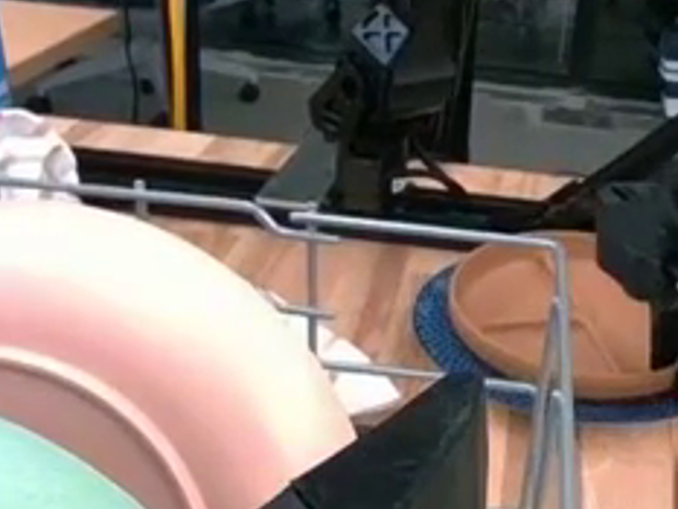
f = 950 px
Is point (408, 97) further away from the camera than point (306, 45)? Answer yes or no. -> no
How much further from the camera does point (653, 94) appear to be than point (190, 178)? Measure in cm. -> 258.0 centimetres
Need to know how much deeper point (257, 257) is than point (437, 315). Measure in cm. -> 11.4 centimetres
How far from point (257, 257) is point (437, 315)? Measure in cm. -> 17.2 centimetres
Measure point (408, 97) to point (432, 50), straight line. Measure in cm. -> 3.8 centimetres
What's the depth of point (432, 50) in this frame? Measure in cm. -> 67.9 centimetres
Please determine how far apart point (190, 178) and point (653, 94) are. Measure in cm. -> 294.3 centimetres
